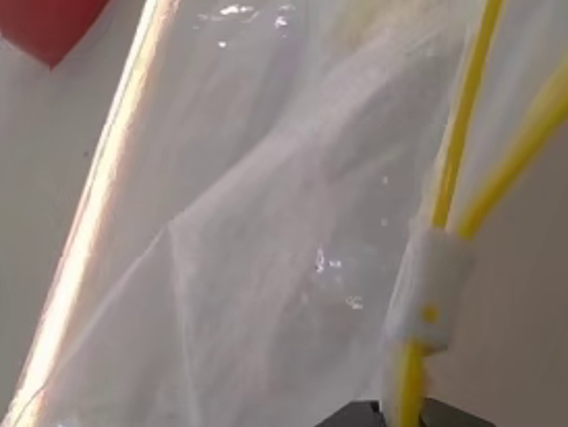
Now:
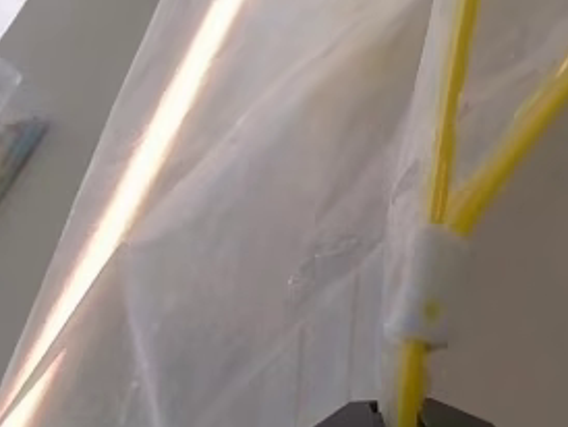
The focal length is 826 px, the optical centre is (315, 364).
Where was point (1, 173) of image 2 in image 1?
out of view
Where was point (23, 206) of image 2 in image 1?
out of view
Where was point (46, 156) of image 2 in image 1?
out of view
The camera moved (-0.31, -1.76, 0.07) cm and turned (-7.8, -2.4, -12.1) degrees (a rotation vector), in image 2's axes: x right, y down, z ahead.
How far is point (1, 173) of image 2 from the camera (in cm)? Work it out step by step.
In image 1: out of view, so can't triangulate
Depth by eye ≈ 39.8 cm
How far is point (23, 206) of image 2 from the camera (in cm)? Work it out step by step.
In image 1: out of view, so can't triangulate
Depth by eye ≈ 37.8 cm
